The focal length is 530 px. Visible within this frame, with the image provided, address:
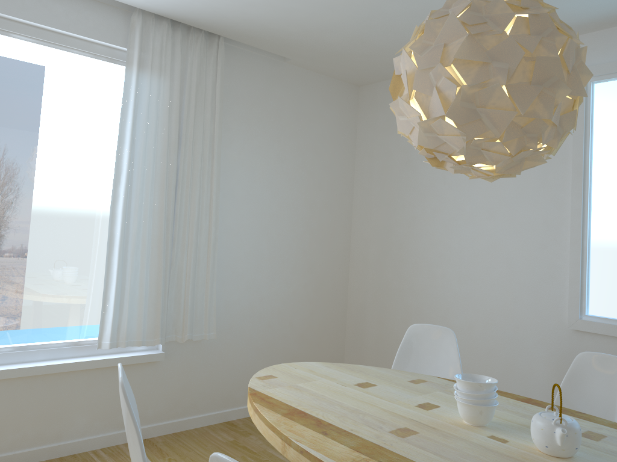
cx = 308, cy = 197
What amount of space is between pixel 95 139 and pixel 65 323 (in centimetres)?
113

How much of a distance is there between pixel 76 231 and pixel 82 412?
42.1 inches

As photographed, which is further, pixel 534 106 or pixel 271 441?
pixel 271 441

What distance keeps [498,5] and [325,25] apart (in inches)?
76.0

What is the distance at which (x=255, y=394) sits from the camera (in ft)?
6.86

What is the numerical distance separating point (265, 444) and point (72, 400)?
3.98 feet

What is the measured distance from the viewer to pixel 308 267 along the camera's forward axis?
433cm

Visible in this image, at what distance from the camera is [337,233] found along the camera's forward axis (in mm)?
4542

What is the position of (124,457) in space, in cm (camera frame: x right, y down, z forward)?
(-108, 152, 311)

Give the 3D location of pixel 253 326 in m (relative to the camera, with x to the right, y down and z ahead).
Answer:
(-0.41, 0.96, 3.97)

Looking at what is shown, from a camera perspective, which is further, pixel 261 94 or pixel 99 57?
pixel 261 94

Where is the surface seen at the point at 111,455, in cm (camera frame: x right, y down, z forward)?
(-116, 152, 314)

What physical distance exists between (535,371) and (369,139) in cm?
222

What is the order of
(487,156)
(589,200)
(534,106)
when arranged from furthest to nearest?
(589,200)
(487,156)
(534,106)

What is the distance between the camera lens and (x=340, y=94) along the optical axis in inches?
181

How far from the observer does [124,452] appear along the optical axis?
10.4 feet

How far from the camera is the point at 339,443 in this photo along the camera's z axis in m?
1.64

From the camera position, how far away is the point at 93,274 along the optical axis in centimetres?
330

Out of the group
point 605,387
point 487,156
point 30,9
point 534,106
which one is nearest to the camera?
point 534,106

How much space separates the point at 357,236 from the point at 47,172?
8.17ft

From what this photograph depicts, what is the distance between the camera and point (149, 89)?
11.0 ft

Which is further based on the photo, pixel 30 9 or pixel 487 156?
pixel 30 9

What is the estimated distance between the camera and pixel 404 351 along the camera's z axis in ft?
9.81
